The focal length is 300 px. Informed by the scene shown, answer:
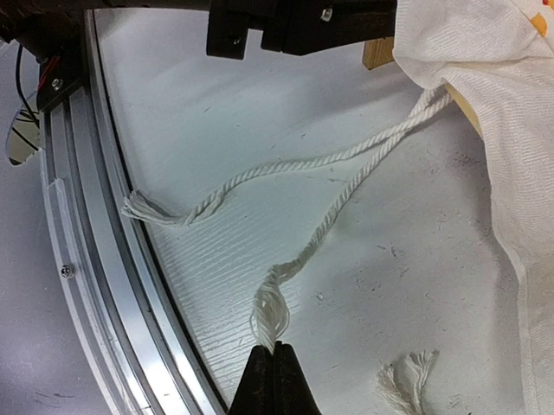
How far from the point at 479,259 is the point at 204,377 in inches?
8.16

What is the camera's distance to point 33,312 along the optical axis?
0.198 m

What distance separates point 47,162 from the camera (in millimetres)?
233

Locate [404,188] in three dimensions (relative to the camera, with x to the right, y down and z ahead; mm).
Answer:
(92, -13, 190)

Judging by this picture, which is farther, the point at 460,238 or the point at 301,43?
the point at 460,238

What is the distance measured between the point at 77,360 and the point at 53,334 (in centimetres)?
3.4

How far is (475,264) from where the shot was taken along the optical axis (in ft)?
0.558

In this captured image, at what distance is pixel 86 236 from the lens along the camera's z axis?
0.206 metres

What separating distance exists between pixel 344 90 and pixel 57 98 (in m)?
0.285

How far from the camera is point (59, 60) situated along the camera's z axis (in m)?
0.254

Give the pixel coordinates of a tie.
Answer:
(351, 188)

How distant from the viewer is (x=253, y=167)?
0.689 feet

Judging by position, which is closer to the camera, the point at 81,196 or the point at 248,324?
the point at 248,324

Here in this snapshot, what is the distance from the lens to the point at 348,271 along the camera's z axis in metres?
0.184

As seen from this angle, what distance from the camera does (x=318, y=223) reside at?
194 millimetres

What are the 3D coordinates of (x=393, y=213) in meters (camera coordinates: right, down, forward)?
(0.082, 0.004, 0.188)

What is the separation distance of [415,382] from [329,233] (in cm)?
12.0

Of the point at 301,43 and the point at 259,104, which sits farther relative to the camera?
the point at 259,104
